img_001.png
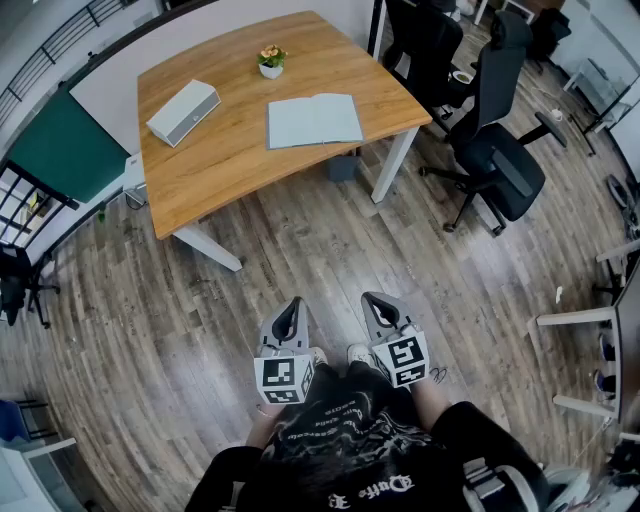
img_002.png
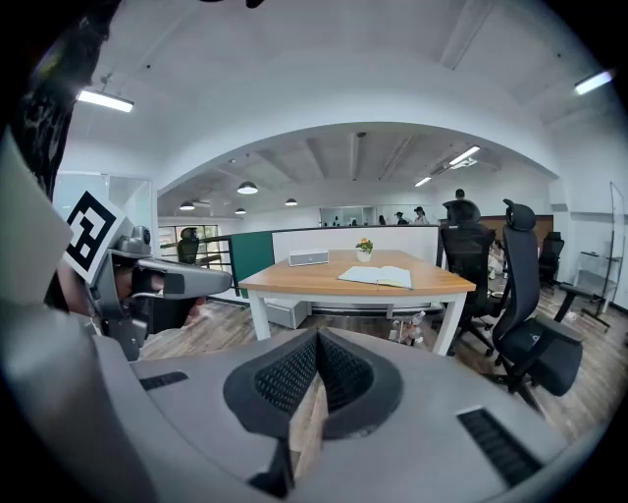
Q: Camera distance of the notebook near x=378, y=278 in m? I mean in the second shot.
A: About 0.57 m
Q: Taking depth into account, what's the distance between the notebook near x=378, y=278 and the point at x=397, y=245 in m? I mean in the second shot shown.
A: About 1.02 m
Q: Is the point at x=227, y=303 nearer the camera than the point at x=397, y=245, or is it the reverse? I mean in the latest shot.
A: The point at x=397, y=245
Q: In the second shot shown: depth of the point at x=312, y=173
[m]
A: About 5.41 m
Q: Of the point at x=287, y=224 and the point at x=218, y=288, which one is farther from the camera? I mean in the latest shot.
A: The point at x=287, y=224
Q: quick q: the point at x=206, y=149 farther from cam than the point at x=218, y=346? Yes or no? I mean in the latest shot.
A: Yes
